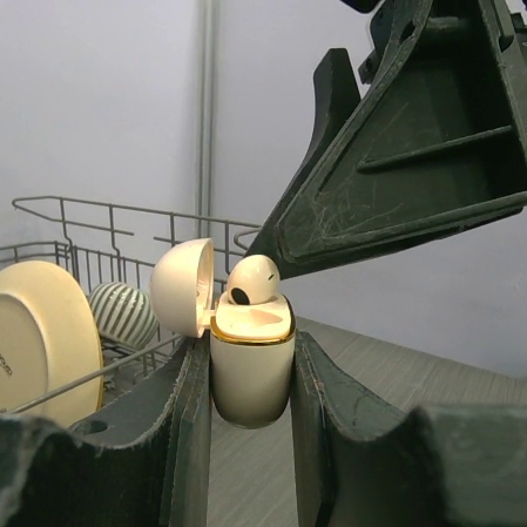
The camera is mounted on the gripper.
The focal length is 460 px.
> How much jaw opening does the pale rounded earbud @ (x=255, y=276) require? Report lengths in cm. Return JSON.
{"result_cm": 1.5}
> What's the camera's distance to the pale rounded earbud @ (x=255, y=276)? Report lengths in cm. Return JSON.
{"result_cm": 12.9}
> Depth estimate for the cream charging case @ (x=252, y=337), please. Report lengths in cm. Return JSON.
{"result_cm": 11.2}
> What is the depth value of the lid @ (x=182, y=282)? Report lengths in cm. Return JSON.
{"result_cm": 11.1}
